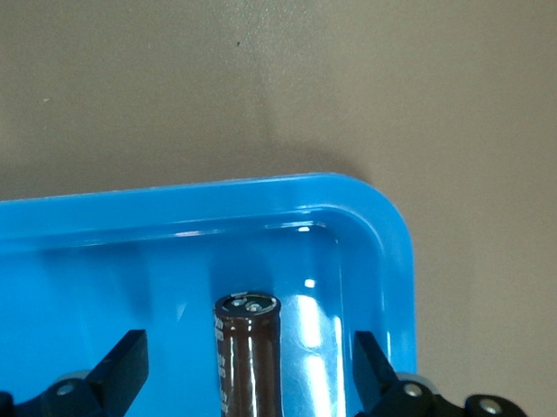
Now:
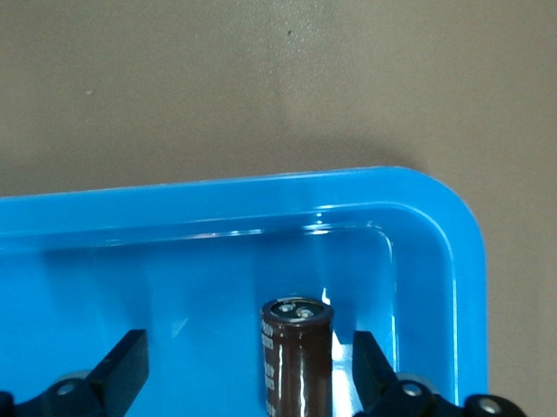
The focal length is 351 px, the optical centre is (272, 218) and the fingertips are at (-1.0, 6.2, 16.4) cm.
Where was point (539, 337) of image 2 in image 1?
[470, 323]
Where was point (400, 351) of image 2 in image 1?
[347, 340]
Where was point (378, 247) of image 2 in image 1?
[325, 244]
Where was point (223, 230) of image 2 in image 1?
[184, 231]
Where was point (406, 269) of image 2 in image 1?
[350, 265]
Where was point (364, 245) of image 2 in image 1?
[312, 243]
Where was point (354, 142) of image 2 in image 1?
[301, 147]
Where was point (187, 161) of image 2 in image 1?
[145, 166]
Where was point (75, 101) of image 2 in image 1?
[32, 108]
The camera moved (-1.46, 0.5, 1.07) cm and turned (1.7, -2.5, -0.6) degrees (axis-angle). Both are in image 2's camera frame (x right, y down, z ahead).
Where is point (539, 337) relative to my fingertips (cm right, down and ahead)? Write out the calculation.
In image 1: (470, 323)
Lens distortion: small
Without the rotation = (470, 323) rotated by (-1.7, 2.5, 0.6) degrees = (492, 340)
Disparity in x = 492 - 539 = -47 px
Pixels from centre = 492 - 272 = 220 px
Depth = (focal length * move right - pixels from centre * move ahead) / disparity = (351 * (-1.46) - 220 * 1.07) / (-47) = (-512.46 - 235.4) / (-47) = -747.86 / (-47) = 15.9 cm
Right of the camera: about 12.3 cm
Down from the camera: about 5.5 cm
Offset = (right, down, depth) - fingertips = (12.3, 5.5, 15.9) - (-1.0, 6.2, 16.4) = (13.3, -0.7, -0.5) cm
If I closed now, would that point be between the fingertips? no
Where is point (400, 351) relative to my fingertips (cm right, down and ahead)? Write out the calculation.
In image 1: (347, 340)
Lens distortion: small
Without the rotation = (347, 340) rotated by (-1.7, 2.5, 0.6) degrees = (363, 354)
Disparity in x = 363 - 400 = -37 px
Pixels from centre = 363 - 272 = 91 px
Depth = (focal length * move right - pixels from centre * move ahead) / disparity = (351 * (-1.46) - 91 * 1.07) / (-37) = (-512.46 - 97.37) / (-37) = -609.83 / (-37) = 16.5 cm
Right of the camera = (x - centre x) * depth / focal length = (400 - 272) * 16.5 / 351 = 6.0 cm
Down from the camera = (y - centre y) * depth / focal length = (351 - 218) * 16.5 / 351 = 6.3 cm
Offset = (right, down, depth) - fingertips = (6.0, 6.3, 16.5) - (-1.0, 6.2, 16.4) = (7.0, 0.1, 0.1) cm
If I closed now, would that point be between the fingertips? no
